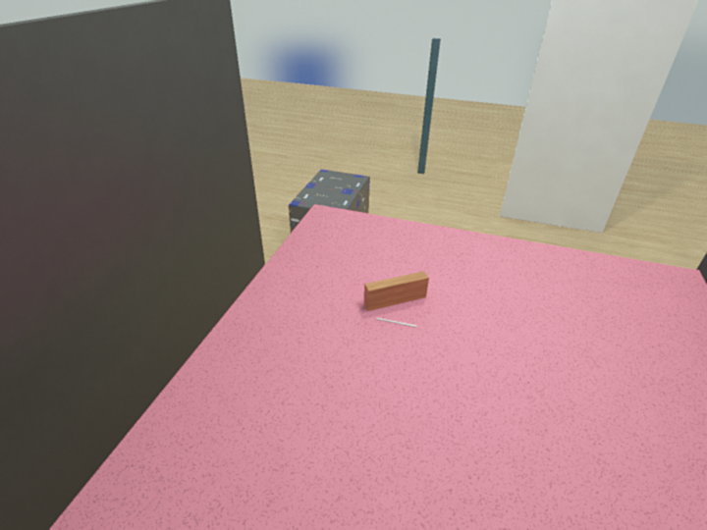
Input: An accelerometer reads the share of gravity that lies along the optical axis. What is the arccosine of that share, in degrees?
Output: 53°.
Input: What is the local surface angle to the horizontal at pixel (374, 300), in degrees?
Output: 90°.
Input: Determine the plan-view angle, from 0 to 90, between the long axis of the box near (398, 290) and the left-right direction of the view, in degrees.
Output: 20°.
